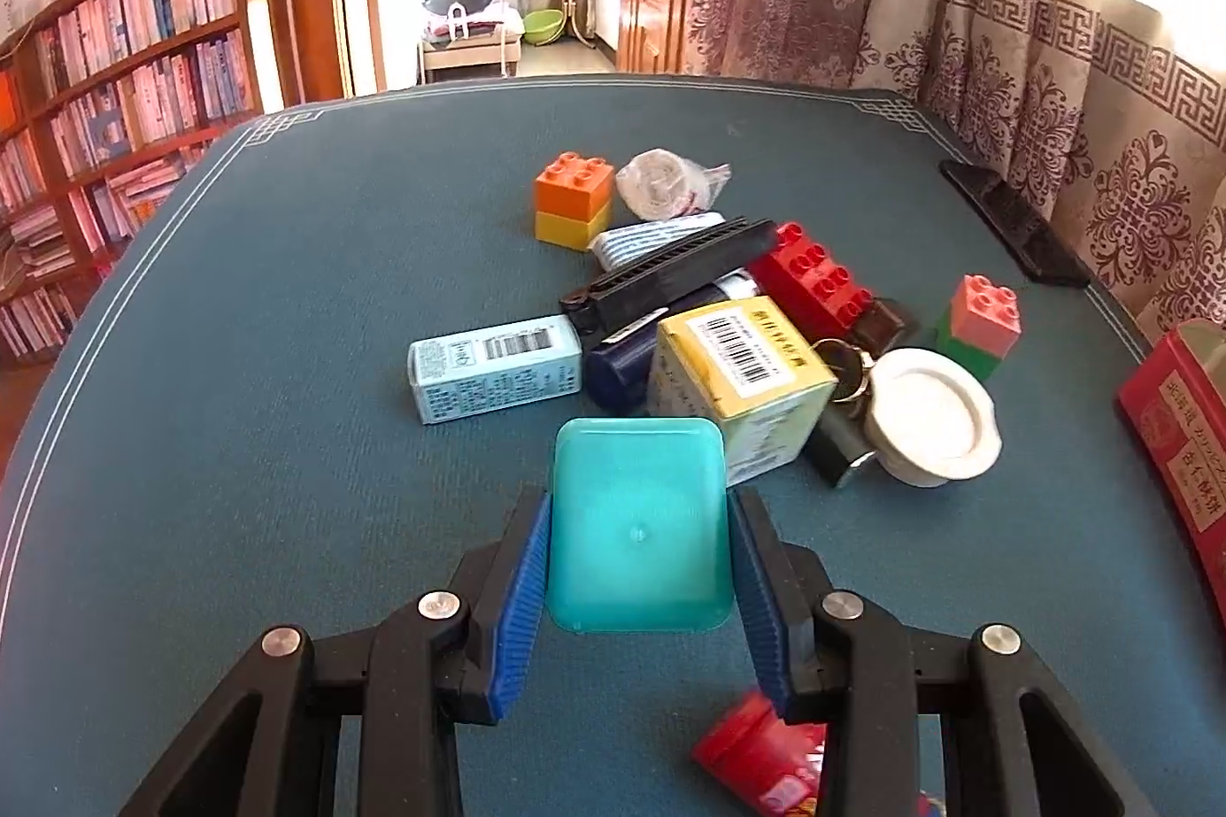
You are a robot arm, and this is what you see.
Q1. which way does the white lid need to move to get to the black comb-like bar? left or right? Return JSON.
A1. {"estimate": "left"}

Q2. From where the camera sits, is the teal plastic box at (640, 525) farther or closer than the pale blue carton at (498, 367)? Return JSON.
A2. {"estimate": "closer"}

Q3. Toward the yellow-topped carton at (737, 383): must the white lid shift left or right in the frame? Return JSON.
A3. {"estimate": "left"}

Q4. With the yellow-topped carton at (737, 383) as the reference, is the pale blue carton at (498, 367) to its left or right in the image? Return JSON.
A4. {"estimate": "left"}

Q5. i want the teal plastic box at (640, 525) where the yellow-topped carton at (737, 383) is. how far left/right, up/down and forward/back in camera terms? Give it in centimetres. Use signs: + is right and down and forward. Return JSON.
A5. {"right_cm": 3.0, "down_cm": -2.8, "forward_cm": 5.0}

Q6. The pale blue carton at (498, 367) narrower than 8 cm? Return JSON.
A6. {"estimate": true}

